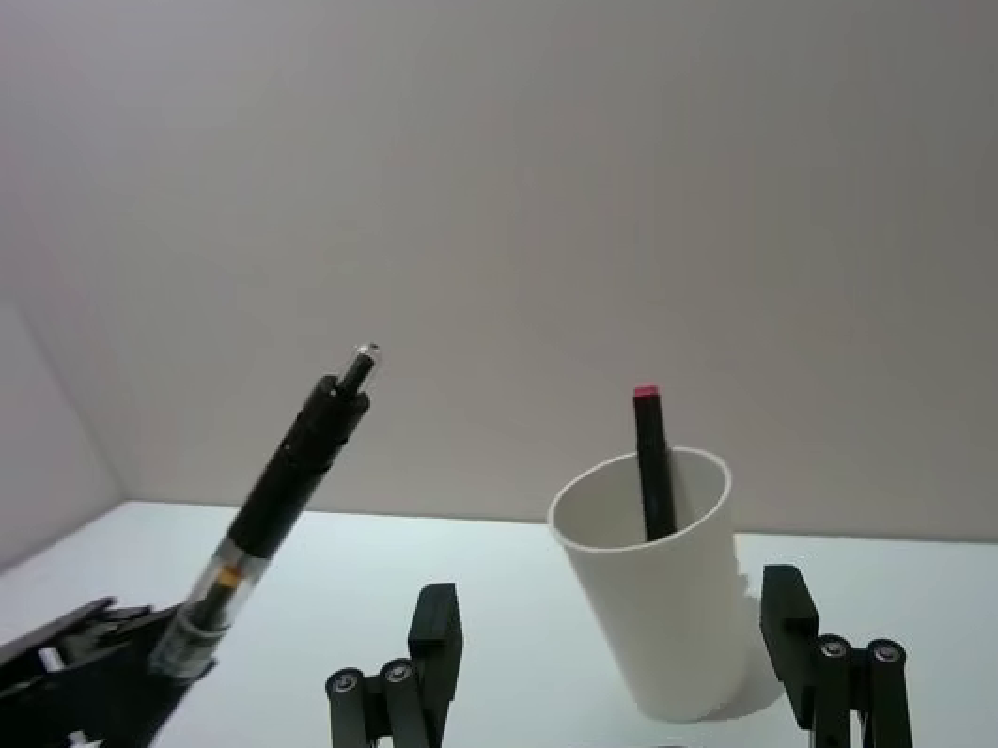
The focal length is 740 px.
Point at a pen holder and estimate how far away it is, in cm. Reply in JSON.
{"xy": [666, 598], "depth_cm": 31.2}
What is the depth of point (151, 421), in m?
0.777
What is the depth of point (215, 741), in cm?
45.0
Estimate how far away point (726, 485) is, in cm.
32.6
